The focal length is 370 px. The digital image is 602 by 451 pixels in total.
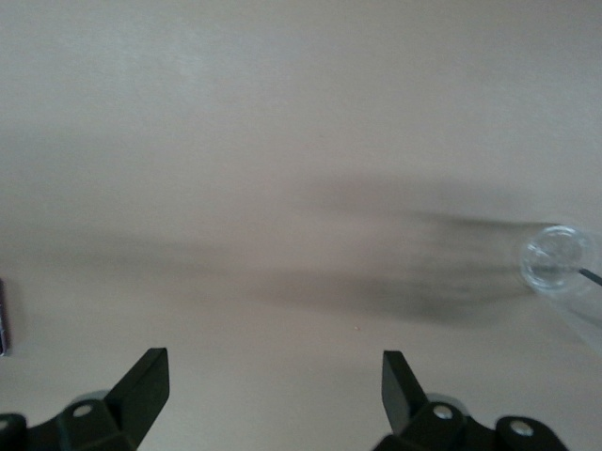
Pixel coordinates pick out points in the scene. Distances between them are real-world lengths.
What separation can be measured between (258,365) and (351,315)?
106mm

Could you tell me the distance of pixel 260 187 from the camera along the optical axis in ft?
1.010

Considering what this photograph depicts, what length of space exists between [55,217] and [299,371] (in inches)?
10.50

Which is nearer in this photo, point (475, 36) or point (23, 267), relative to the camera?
point (475, 36)

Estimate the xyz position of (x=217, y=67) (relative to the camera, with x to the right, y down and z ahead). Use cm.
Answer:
(-6.7, -12.5, 28.3)

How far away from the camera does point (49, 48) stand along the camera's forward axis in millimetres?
284

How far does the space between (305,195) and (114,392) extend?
0.217m

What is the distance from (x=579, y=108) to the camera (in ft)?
0.922

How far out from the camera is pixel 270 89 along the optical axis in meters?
0.286

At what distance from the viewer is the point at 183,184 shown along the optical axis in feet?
1.017

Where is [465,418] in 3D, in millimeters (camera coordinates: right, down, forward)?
(46, 54, 102)

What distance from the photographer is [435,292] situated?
328 millimetres

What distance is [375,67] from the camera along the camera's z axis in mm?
279

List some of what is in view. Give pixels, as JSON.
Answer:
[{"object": "clear glass", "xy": [557, 260]}]

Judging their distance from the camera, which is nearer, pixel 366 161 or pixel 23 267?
pixel 366 161

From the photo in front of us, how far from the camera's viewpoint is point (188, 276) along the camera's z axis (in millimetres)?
333

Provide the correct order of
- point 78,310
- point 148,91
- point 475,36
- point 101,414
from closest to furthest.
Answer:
point 101,414, point 475,36, point 148,91, point 78,310

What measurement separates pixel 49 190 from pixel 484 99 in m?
0.372
